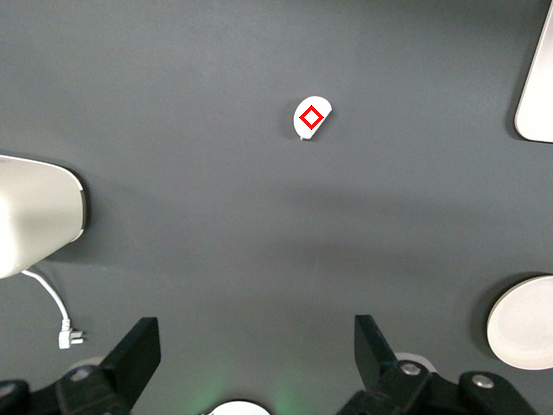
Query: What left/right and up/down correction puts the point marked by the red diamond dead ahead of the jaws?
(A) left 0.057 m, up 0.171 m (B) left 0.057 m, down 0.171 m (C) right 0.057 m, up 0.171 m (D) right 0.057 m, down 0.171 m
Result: C
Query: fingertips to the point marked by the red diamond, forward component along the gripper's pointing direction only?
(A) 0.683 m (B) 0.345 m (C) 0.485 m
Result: B
